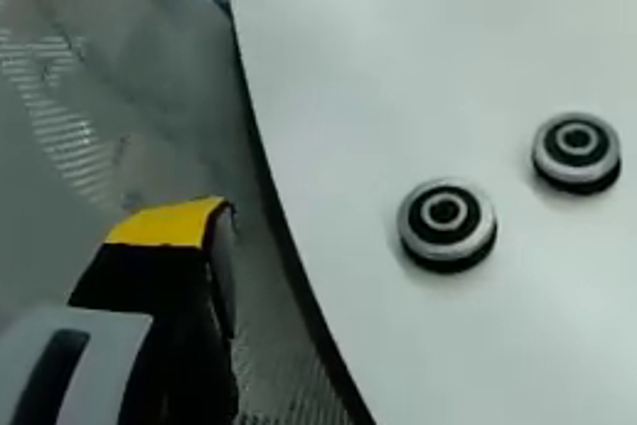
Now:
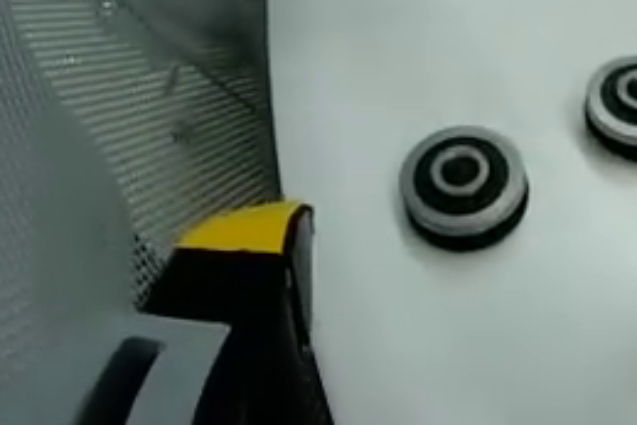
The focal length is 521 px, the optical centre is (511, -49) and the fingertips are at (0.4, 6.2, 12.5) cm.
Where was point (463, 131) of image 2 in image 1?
[444, 181]
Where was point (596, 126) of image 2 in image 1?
[542, 170]
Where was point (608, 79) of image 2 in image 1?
[549, 133]
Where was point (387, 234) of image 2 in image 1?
[387, 262]
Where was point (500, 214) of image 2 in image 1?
[478, 243]
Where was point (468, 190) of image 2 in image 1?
[452, 226]
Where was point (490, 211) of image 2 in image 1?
[470, 241]
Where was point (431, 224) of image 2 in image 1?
[425, 253]
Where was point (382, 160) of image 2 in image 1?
[378, 205]
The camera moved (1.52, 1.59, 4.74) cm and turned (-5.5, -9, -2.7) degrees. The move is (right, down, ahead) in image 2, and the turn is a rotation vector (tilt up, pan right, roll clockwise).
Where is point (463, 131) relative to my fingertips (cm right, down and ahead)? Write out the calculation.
Same point in image 1: (444, 181)
Lens distortion: too large to triangulate
Depth ≈ 17.3 cm
Right of the camera ≈ -1.6 cm
Down from the camera ≈ 6.3 cm
From the fingertips = (right, down, depth) − fingertips = (-1.6, 6.3, 17.3) − (0.4, 6.2, 12.5) = (-2.0, 0.1, 4.8) cm
Between the fingers? no
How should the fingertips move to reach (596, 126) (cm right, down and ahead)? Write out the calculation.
Same point in image 1: (542, 170)
Lens distortion: too large to triangulate
Depth ≈ 18.0 cm
Right of the camera ≈ 3.1 cm
Down from the camera ≈ 6.4 cm
From the fingertips = (right, down, depth) − fingertips = (3.1, 6.4, 18.0) − (0.4, 6.2, 12.5) = (2.7, 0.2, 5.5) cm
Between the fingers? no
